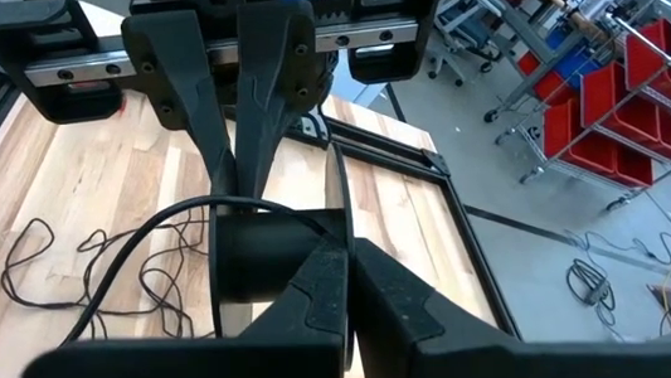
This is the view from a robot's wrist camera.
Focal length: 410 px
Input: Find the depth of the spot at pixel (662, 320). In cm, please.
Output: 276.1 cm from the camera.
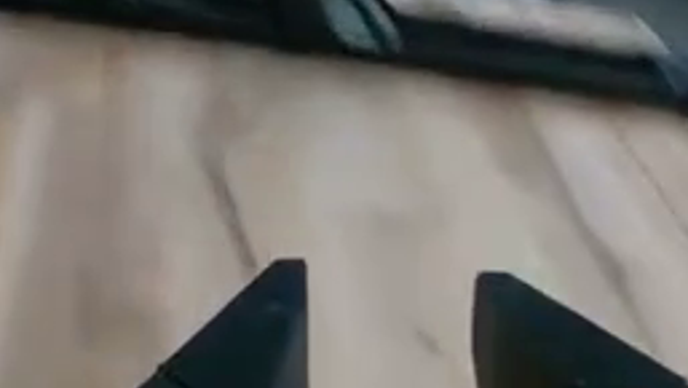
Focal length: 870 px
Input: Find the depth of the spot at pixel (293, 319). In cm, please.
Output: 8.9 cm from the camera.
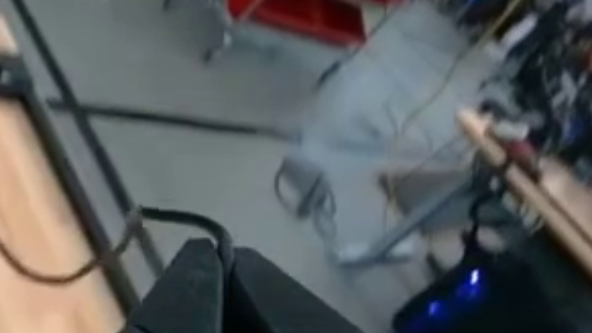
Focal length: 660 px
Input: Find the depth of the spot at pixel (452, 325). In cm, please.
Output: 262.1 cm from the camera.
